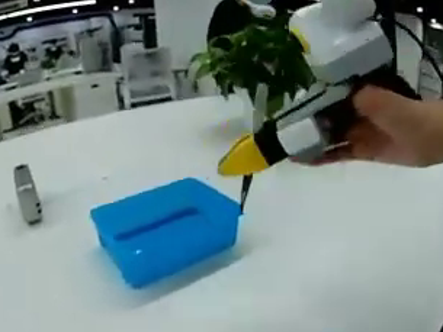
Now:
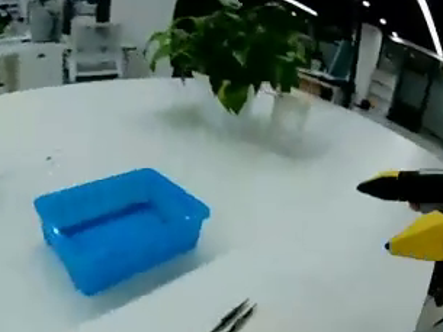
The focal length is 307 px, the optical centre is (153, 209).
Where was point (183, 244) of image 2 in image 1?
[225, 241]
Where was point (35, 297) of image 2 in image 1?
[91, 293]
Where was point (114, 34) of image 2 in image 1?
[163, 58]
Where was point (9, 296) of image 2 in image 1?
[68, 292]
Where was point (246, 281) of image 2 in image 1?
[283, 273]
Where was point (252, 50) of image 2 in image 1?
[280, 59]
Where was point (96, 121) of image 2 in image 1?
[148, 142]
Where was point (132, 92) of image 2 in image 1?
[181, 111]
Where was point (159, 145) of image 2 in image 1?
[206, 159]
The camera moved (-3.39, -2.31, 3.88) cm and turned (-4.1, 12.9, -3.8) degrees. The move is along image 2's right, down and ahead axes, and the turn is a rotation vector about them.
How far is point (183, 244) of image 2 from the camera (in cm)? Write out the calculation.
Same point in image 1: (225, 241)
Lens distortion: small
With the camera's turn undone = (225, 241) rotated by (4.1, -12.9, 3.8) degrees = (153, 221)
Parallax in x = 153 − 183 = -30 px
Pixels from centre = 153 − 153 = 0 px
Depth = (focal length × move right − pixels from centre × move ahead) ÷ parallax = (307 × (-3.39) − 0 × 3.88) ÷ (-30) = (-1040.73 − 0) ÷ (-30) = -1040.73 ÷ (-30) = 34.7 cm
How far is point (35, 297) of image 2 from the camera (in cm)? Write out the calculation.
Same point in image 1: (91, 293)
Lens distortion: too large to triangulate
Estimated depth ≈ 28.1 cm
